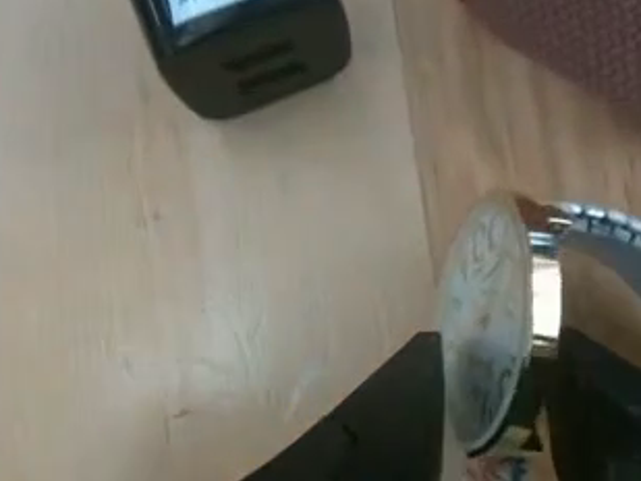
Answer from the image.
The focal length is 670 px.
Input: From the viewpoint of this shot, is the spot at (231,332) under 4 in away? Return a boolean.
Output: false
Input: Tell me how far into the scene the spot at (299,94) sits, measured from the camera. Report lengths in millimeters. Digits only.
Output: 135
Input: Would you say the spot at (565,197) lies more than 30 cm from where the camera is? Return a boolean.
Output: false
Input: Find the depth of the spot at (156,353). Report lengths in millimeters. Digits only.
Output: 131
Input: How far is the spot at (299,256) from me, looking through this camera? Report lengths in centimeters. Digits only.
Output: 13.0
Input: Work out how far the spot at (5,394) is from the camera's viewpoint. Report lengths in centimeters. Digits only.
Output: 13.4
